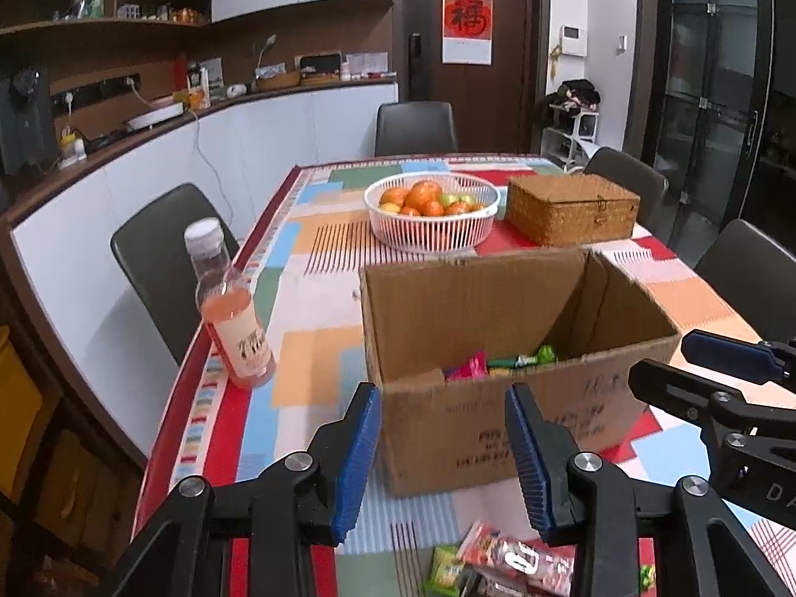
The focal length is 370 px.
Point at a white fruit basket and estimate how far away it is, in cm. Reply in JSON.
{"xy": [452, 232], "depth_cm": 61.7}
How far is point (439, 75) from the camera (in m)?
2.143
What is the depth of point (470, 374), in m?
0.364
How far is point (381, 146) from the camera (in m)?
1.638
